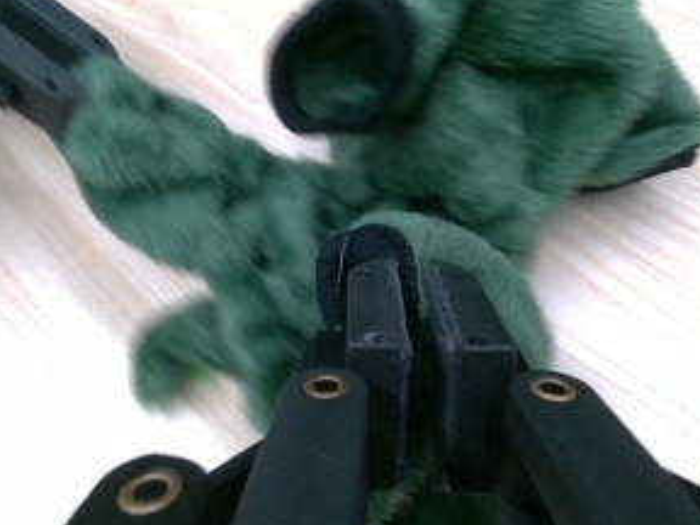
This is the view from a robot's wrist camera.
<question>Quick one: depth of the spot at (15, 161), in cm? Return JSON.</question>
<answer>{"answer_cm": 23.7}</answer>
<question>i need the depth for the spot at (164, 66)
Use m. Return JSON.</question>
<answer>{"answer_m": 0.264}</answer>
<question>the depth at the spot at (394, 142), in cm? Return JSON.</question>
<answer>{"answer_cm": 14.0}</answer>
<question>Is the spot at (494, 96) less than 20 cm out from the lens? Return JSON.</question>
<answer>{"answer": true}</answer>
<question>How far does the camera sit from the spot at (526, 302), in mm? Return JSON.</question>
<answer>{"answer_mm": 108}</answer>
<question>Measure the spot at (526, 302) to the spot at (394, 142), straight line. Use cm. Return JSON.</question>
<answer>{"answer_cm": 5.7}</answer>
